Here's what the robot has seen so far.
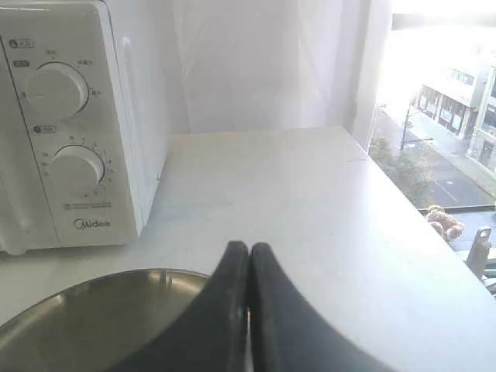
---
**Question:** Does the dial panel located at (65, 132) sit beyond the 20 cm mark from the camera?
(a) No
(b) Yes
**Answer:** b

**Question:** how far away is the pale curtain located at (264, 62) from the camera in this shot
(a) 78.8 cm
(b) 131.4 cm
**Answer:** a

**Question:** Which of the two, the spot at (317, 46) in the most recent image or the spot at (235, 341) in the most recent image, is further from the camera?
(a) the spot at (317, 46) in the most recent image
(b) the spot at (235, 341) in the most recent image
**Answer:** a

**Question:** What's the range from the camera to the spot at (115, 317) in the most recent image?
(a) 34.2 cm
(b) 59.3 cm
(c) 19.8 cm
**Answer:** a

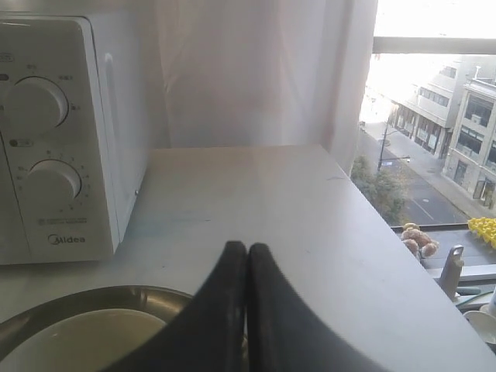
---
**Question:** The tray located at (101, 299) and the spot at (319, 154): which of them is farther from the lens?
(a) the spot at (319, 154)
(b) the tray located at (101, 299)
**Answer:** a

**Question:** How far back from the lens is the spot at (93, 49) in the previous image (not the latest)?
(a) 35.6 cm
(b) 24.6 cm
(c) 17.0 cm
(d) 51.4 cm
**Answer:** a

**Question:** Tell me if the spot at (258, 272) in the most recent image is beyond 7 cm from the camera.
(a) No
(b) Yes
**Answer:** b

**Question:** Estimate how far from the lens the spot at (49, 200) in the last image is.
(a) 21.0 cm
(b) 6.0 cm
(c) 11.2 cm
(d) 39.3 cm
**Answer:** d

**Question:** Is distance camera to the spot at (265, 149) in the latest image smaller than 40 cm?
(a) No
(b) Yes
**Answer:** a

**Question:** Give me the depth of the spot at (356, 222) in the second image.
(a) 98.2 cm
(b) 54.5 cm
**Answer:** b

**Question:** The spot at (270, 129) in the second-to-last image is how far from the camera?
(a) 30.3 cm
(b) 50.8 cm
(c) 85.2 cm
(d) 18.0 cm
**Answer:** c

